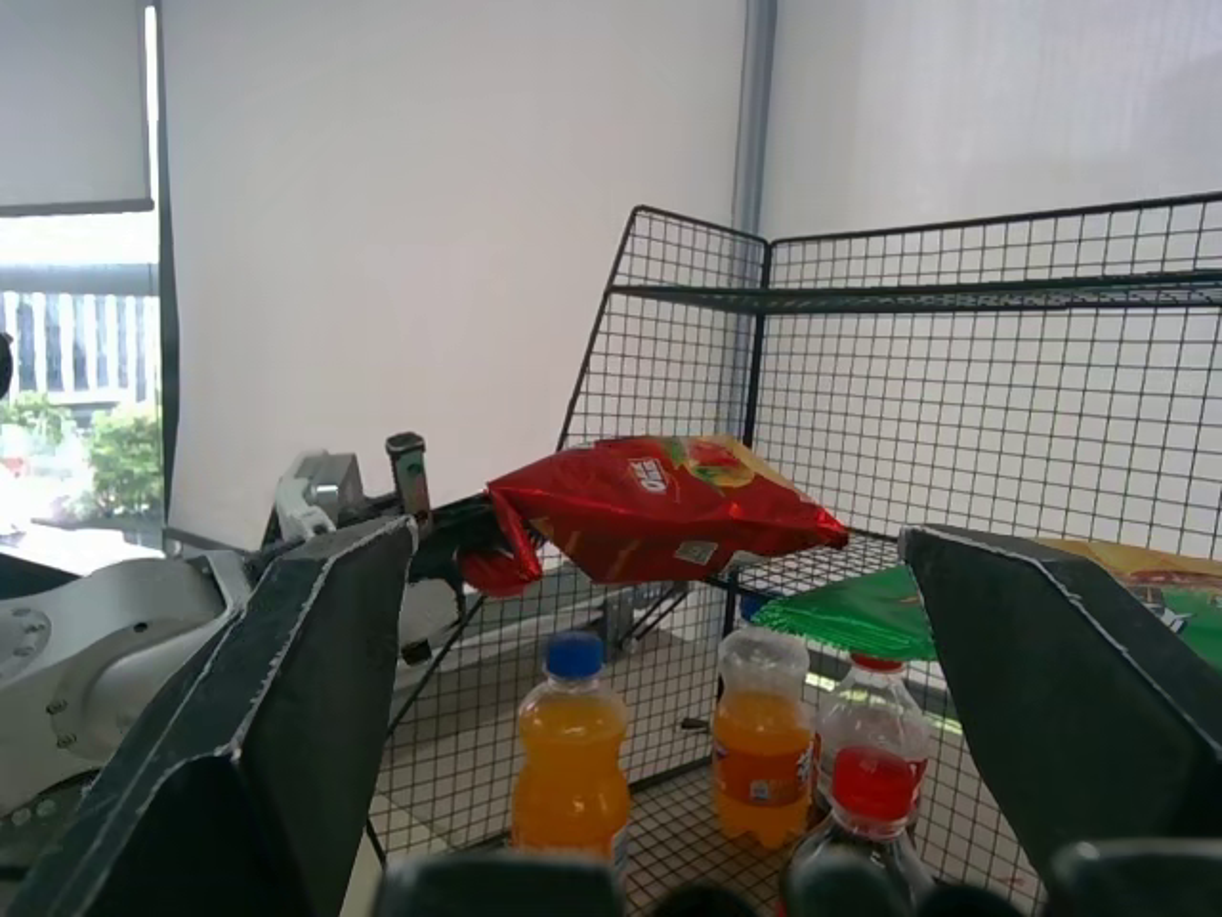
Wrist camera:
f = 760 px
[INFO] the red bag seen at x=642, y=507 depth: 12.2 inches
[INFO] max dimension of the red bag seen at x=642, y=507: 5.2 inches
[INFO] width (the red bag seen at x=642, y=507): 2.6 inches
